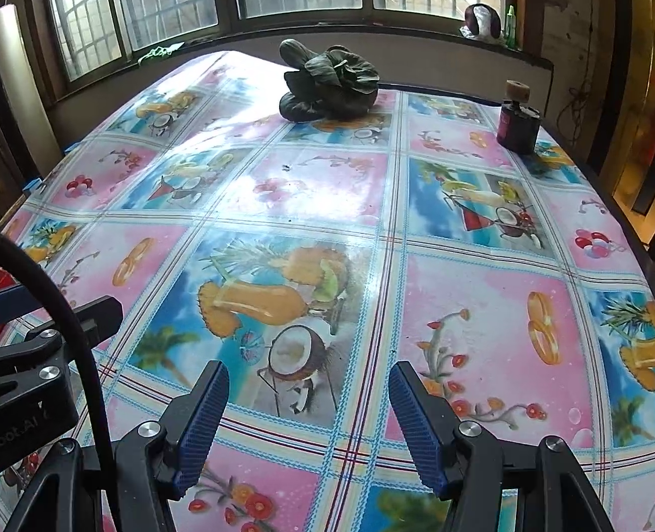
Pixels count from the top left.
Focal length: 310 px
Q: How far does the camera sit from the spot at (346, 482) in millimeters? A rough figure will do. Just the number.
A: 112
Q: How far does the camera sit from the spot at (267, 509) in millimeters? A rough figure will do. Just the number.
A: 103
Q: How far does the camera sit from the spot at (415, 417) in millimeters? A rough figure will do. Just the number.
A: 86
Q: How far does the camera sit from the spot at (109, 199) in millimeters? A rough figure will do. Just the number.
A: 295
Q: How far does the camera sit from the spot at (242, 363) in millimeters? A rough figure will do. Just the number.
A: 156
Q: How far does the camera sit from the spot at (115, 330) in millimeters? A rough figure will do. Just the number.
A: 118
